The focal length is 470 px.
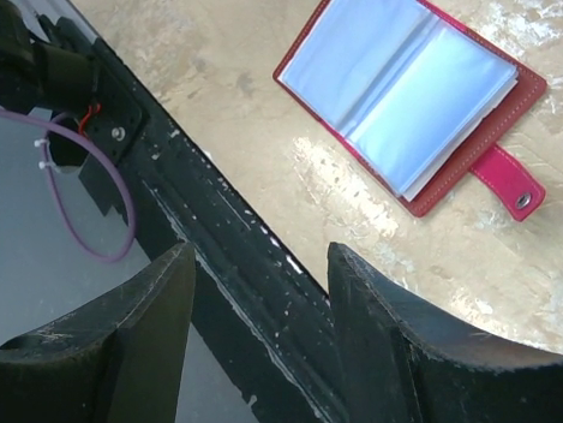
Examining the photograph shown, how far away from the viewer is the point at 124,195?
45.4 centimetres

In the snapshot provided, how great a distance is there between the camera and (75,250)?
504mm

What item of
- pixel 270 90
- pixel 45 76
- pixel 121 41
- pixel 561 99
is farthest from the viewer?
pixel 121 41

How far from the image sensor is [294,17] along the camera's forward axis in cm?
35.4

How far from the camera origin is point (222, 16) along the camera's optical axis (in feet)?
1.295

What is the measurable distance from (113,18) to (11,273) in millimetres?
341

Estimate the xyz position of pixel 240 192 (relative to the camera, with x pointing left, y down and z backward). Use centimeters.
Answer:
(3.3, -1.5, -38.4)

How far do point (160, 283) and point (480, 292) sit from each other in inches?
9.02

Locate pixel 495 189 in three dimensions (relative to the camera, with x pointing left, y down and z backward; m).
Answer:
(-0.122, -0.013, -0.273)

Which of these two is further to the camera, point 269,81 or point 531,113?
point 269,81

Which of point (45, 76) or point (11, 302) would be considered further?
point (11, 302)

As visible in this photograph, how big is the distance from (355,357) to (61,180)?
49.5 centimetres

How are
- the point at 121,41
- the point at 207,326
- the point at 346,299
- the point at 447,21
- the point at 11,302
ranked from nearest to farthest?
1. the point at 346,299
2. the point at 447,21
3. the point at 207,326
4. the point at 121,41
5. the point at 11,302

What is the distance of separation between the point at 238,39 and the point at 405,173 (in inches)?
7.47

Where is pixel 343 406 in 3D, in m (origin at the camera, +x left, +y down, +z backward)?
(-0.042, 0.133, -0.328)

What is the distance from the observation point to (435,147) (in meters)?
0.276

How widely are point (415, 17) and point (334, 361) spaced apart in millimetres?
232

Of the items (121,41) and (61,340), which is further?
(121,41)

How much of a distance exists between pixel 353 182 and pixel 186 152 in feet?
0.535

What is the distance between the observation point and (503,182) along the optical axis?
269mm

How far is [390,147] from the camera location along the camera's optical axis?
0.974 ft

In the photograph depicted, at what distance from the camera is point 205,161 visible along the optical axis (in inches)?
15.85

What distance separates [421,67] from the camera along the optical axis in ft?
0.943
